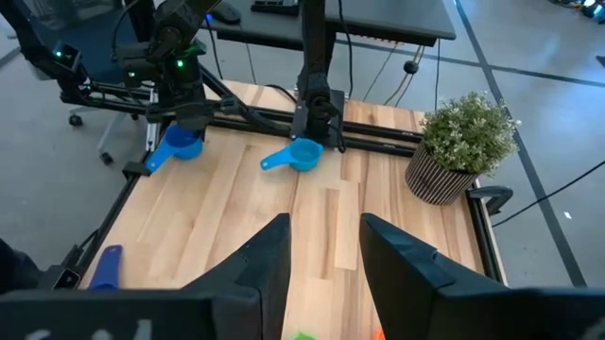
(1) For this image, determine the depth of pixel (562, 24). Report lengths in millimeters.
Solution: 3628 millimeters.
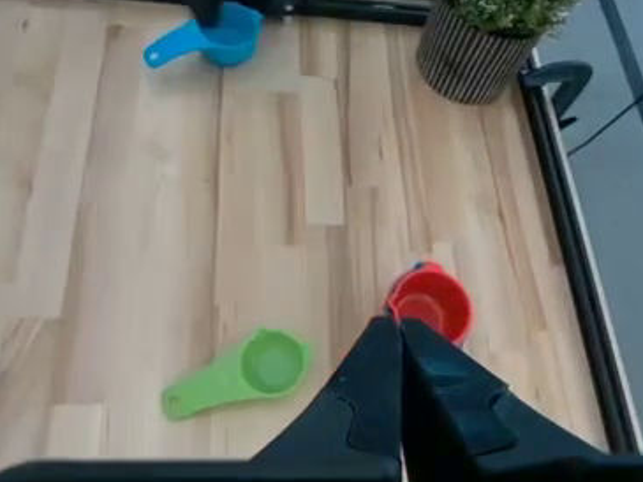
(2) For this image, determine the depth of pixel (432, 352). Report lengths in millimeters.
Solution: 87 millimeters.
